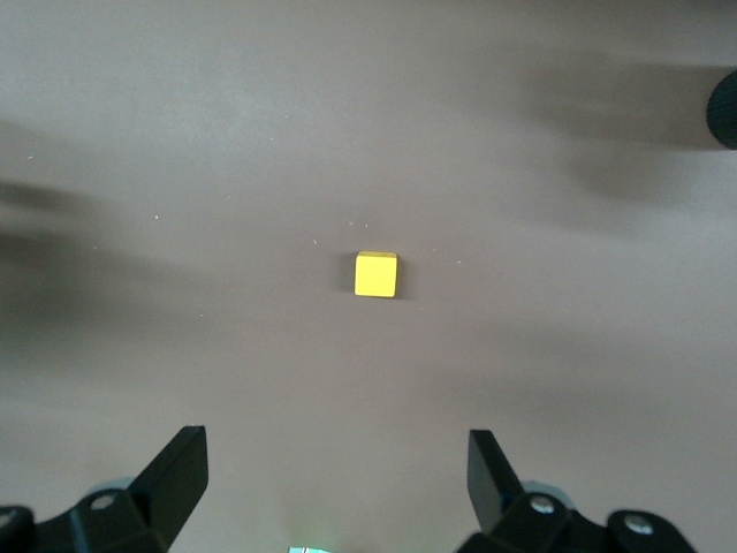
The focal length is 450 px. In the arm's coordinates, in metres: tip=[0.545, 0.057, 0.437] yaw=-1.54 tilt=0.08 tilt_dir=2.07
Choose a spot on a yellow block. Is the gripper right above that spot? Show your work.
Yellow block: at (375, 273)
Spot straight below the gripper: (382, 278)
Offset right in the image ≈ -0.008 m
Offset up in the image ≈ 0.006 m
Image right, in the arm's axes = (cos(yaw), sin(yaw)) = (cos(-1.54), sin(-1.54)) = (0.031, -1.000)
Image up, in the arm's axes = (-sin(yaw), cos(yaw)) = (1.000, 0.031)
Move = offset right × image right + offset up × image up = -0.008 × (0.031, -1.000) + 0.006 × (1.000, 0.031) = (0.006, 0.008) m
New position = tip + move = (0.545, 0.057) + (0.006, 0.008) = (0.551, 0.065) m
Distance to move = √(0.006² + 0.008²) = 0.010 m
Lined up (within 0.02 m)? 0.010 < 0.02, so yes
